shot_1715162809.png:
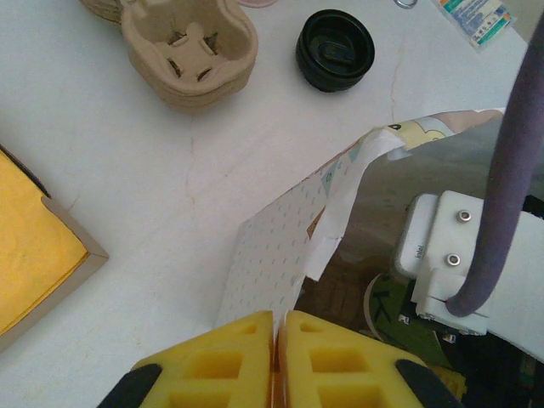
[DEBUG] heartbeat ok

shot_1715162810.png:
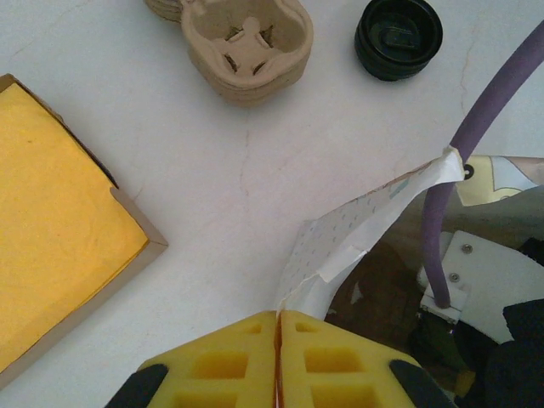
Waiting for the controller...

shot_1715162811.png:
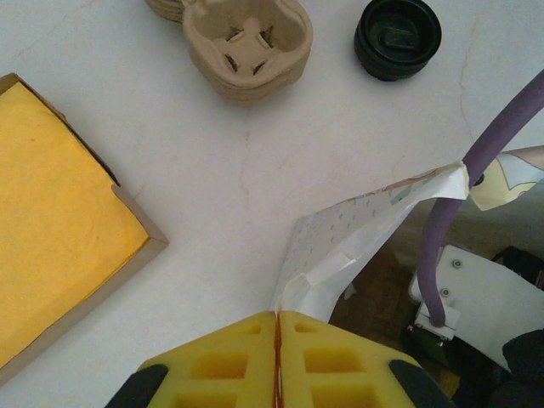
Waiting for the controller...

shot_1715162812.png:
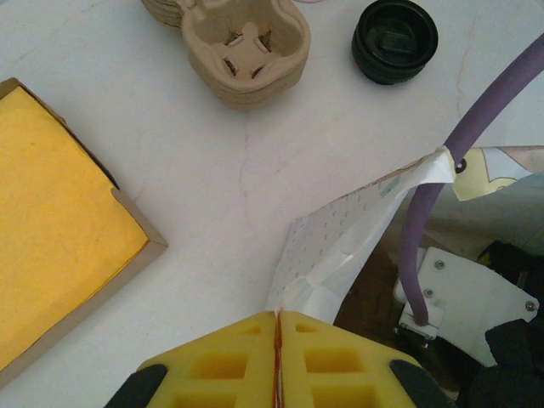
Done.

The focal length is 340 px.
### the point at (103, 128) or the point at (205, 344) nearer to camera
the point at (205, 344)

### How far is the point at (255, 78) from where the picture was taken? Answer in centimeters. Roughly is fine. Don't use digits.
thirty centimetres

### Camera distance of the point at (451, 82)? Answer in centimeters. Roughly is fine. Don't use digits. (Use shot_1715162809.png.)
forty-seven centimetres

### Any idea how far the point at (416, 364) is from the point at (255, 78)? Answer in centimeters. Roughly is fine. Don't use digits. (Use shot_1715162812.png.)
twenty-eight centimetres

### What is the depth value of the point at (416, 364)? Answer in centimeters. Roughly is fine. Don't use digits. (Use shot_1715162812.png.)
six centimetres

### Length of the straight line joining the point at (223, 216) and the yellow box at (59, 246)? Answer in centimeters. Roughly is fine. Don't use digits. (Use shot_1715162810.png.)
fifteen centimetres

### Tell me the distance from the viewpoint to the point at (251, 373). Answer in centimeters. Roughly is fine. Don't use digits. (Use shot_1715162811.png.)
six centimetres

